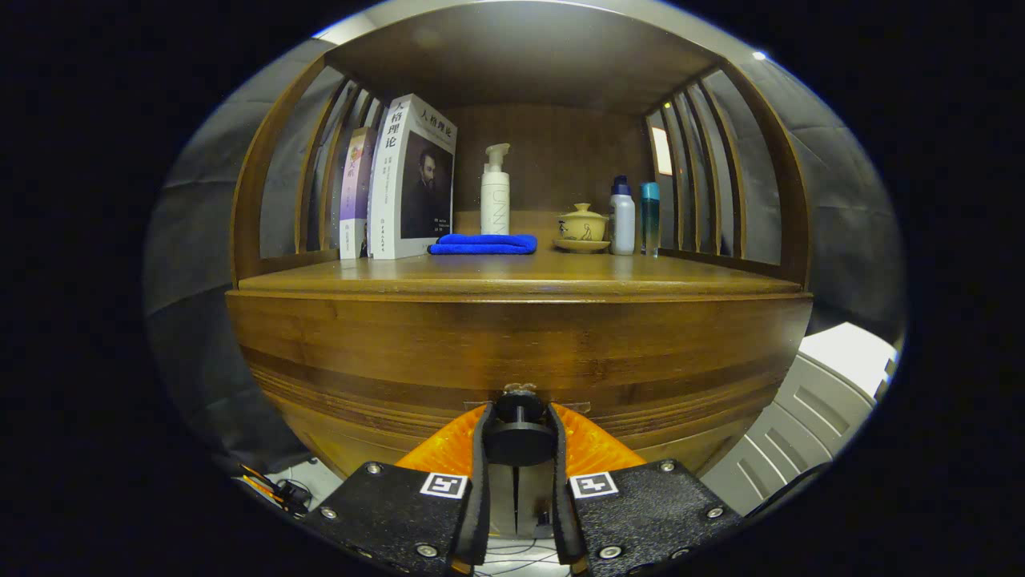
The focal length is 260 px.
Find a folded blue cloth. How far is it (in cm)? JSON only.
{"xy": [483, 244], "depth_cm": 33.3}
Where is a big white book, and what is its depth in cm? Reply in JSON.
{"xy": [410, 180], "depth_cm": 27.9}
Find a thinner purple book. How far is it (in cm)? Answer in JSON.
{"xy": [353, 192], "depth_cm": 28.5}
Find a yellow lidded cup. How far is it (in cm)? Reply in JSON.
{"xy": [582, 223], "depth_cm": 34.7}
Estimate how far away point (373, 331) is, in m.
0.140
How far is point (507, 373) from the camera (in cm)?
14.4
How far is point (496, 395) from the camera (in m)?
0.149
